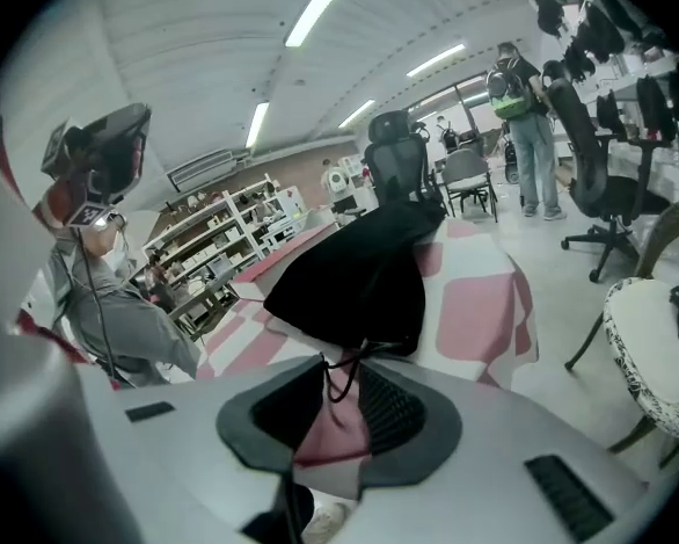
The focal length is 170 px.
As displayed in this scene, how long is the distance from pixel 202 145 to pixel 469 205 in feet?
15.273

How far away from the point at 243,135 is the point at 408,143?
3.678m

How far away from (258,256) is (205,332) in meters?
2.415

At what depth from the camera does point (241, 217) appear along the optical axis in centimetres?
333.0

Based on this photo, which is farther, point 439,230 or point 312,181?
point 312,181

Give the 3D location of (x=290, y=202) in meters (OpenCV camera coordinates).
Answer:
(-1.176, -1.657, 3.926)

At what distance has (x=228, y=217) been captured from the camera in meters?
3.349

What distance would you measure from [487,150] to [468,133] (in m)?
1.905

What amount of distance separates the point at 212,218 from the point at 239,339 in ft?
13.611

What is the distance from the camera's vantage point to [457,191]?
60.50 inches

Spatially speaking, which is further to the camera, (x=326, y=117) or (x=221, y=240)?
(x=326, y=117)

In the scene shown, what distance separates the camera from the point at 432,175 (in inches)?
64.40

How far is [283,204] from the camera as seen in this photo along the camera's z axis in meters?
3.821

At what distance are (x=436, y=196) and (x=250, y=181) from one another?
161.34 inches

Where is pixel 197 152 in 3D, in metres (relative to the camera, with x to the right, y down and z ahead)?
(-2.728, -2.284, 2.408)

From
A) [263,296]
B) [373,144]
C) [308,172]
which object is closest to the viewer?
[263,296]

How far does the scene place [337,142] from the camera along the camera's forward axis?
477.3cm

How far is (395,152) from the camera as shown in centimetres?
91.0

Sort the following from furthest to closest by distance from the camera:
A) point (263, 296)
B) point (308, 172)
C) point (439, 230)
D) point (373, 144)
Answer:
point (308, 172) > point (373, 144) > point (263, 296) > point (439, 230)

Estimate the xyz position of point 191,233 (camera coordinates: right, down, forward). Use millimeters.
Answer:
(-3212, -830, 3104)

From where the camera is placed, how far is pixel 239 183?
361.6 cm

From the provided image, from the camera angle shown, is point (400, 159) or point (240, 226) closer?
point (400, 159)

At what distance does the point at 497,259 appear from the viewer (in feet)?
0.469
